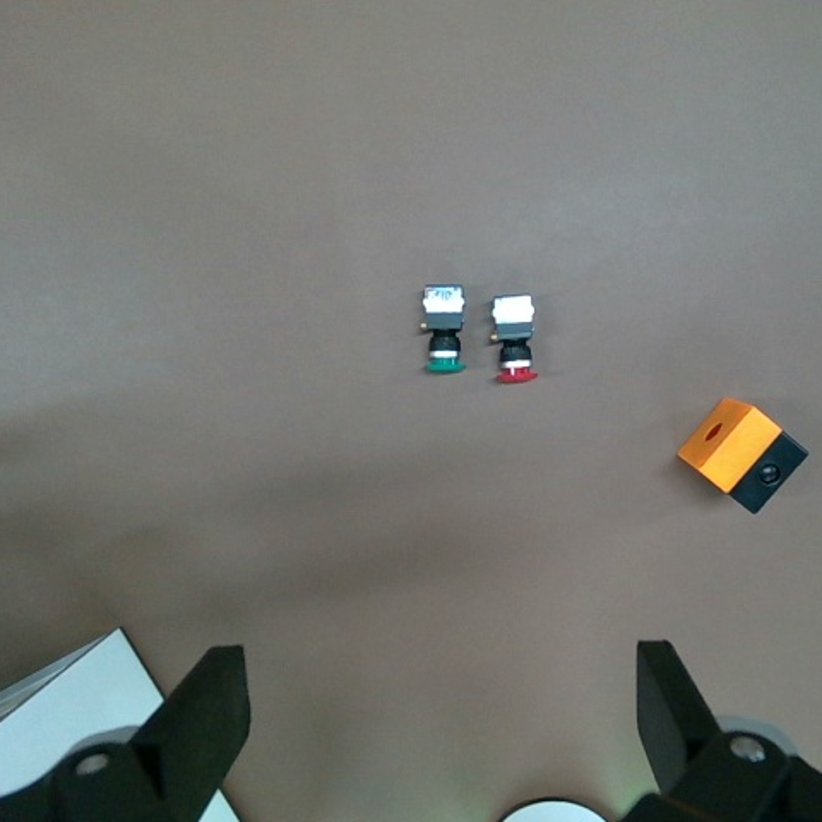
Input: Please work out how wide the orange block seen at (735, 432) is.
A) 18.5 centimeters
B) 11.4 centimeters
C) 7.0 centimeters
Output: C
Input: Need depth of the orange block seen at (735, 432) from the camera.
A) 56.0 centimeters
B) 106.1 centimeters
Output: A
